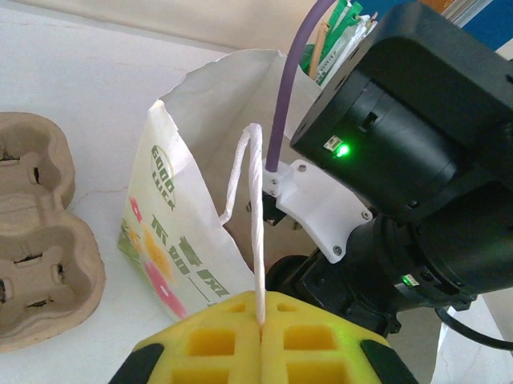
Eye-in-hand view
Left of the end effector or right of it, where's the brown pulp cup carrier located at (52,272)?
left

tcp to the brown pulp cup carrier along the approach axis, how far
In mm, please.
161

